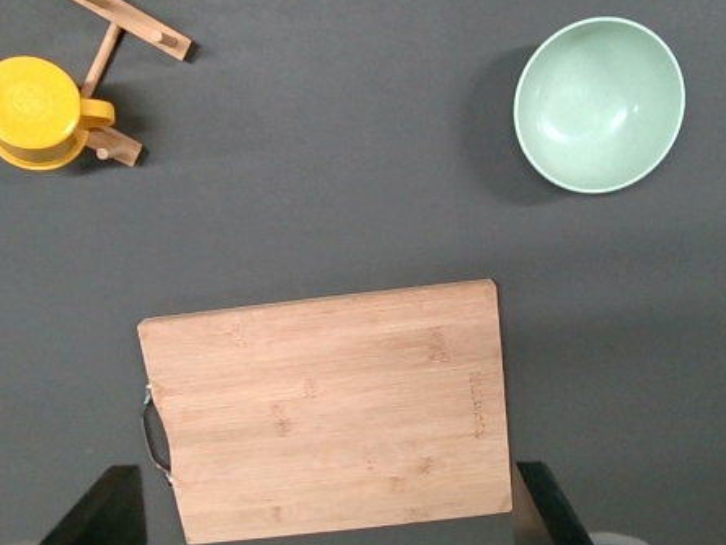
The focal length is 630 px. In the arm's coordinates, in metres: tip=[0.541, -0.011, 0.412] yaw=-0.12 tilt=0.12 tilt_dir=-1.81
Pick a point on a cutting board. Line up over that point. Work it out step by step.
Cutting board: at (341, 412)
Where the gripper would land: (365, 236)
Offset right in the picture ≈ -0.026 m
Offset up in the picture ≈ -0.165 m
Picture right, in the arm's axes = (cos(yaw), sin(yaw)) = (cos(-0.12), sin(-0.12)) = (0.993, -0.120)
Picture up, in the arm's axes = (-sin(yaw), cos(yaw)) = (0.120, 0.993)
Move = offset right × picture right + offset up × picture up = -0.026 × (0.993, -0.120) + (-0.165) × (0.120, 0.993) = (-0.046, -0.161) m
New position = tip + move = (0.541, -0.011) + (-0.046, -0.161) = (0.495, -0.172) m
Distance to move = √((-0.046)² + (-0.161)²) = 0.167 m
Lined up to begin with (within 0.02 m)? 0.167 ≥ 0.02, so no
